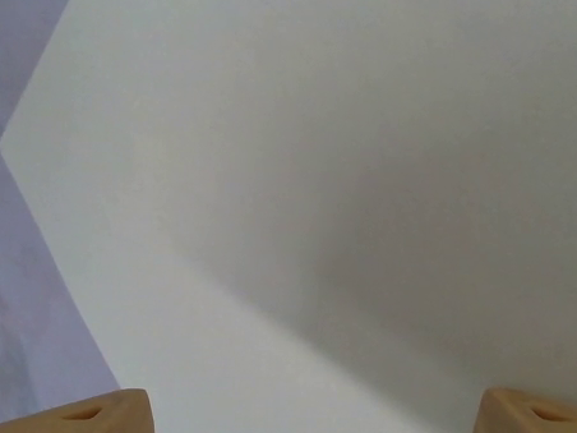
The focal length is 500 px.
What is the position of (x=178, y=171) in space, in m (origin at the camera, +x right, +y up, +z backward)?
(-0.029, 0.012, -0.134)

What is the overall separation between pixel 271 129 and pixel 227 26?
0.028 meters

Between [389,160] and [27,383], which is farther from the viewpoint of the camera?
[27,383]

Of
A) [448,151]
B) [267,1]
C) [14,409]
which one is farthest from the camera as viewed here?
[14,409]

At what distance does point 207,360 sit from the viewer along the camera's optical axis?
0.428 feet

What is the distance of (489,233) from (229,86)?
0.228 ft

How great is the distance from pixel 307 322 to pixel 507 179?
0.052 m

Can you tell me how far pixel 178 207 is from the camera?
0.134m

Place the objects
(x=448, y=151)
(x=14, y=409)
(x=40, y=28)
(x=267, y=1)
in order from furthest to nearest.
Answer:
(x=14, y=409), (x=40, y=28), (x=267, y=1), (x=448, y=151)

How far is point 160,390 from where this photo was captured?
0.142m

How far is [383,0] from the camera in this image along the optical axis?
98mm

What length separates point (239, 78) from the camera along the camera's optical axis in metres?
0.120

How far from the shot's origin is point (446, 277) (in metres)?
0.093

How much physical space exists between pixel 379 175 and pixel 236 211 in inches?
1.51

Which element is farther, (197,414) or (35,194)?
(35,194)

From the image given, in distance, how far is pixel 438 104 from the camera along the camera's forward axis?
9.3 cm

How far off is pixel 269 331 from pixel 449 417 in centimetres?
4.4

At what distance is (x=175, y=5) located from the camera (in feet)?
0.431

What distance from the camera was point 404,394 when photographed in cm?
9.9

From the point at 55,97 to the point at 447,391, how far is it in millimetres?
145

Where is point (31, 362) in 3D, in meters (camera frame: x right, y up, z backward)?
(-0.092, -0.052, -0.182)

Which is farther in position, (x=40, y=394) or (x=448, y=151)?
(x=40, y=394)

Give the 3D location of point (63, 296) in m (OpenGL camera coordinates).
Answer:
(-0.074, -0.027, -0.168)
